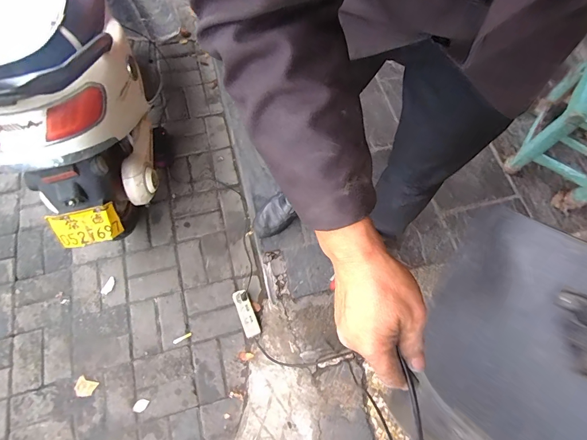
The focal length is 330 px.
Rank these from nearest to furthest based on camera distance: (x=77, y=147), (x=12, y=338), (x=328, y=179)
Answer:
(x=328, y=179)
(x=77, y=147)
(x=12, y=338)

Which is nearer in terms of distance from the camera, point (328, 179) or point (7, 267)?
point (328, 179)

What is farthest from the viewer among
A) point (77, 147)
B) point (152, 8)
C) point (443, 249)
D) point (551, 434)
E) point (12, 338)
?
point (152, 8)

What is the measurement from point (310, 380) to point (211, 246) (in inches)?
25.11

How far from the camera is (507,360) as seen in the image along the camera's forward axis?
0.391m

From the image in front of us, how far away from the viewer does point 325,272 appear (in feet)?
3.409

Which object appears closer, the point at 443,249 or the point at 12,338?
the point at 443,249

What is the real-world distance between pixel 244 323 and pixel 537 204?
1.122 m

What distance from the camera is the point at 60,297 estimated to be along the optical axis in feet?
4.080

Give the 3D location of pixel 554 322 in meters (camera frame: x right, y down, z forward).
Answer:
(0.277, 0.109, 0.352)

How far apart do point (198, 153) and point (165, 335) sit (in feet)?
2.601

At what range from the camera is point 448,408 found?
0.432 meters

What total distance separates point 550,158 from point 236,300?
1209 millimetres

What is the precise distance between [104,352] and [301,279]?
0.778 meters

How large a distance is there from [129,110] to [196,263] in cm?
60.4

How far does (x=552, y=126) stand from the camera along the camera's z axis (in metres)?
1.004

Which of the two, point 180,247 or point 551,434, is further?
point 180,247

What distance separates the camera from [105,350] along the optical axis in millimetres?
1191

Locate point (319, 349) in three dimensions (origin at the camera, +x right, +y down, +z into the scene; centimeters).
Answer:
(7.9, 40.3, 102.7)

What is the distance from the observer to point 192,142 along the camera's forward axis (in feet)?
5.065

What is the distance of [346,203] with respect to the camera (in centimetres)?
26.0

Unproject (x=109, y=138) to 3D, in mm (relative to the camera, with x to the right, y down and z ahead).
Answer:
(-524, -231, 943)

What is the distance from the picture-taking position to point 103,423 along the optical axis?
3.648ft
